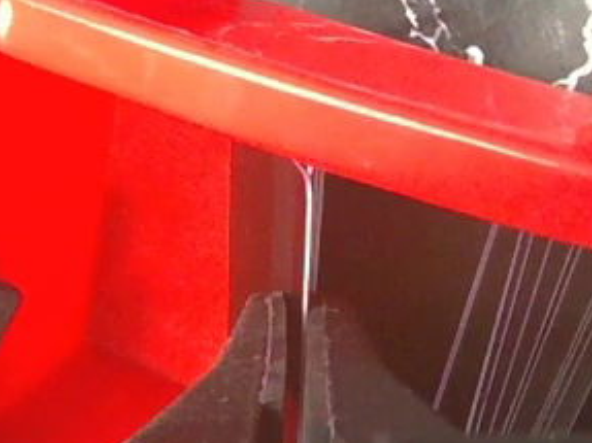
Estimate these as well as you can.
Input: Which is further off, the surface at (496,186) or the surface at (537,13)?
Output: The surface at (537,13).
Input: what is distance between the surface at (537,13) and the surface at (545,184)
Answer in millimeters.
Output: 108 millimeters.
Input: Checking: how far is the surface at (518,36) from my camera right now? Answer in millimeters.
Output: 197 millimeters.
Input: Calculate the distance from the surface at (496,186) to the surface at (518,36). Answer in millimeters.
Output: 108 millimeters.
